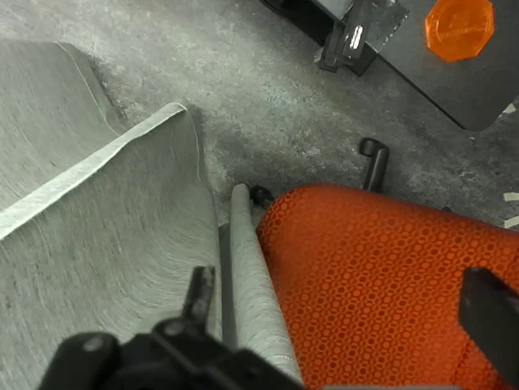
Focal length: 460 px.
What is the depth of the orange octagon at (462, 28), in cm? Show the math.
Real size: about 6.6 cm
Edges: (424, 28), (494, 28)
Apparent size = 494 - 424 = 70 px
Distance from the camera = focal length * real size / apparent size = 460 * 6.6 / 70 = 43.4 cm
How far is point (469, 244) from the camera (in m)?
0.834
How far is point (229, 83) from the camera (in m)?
1.330
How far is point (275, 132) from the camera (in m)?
1.368
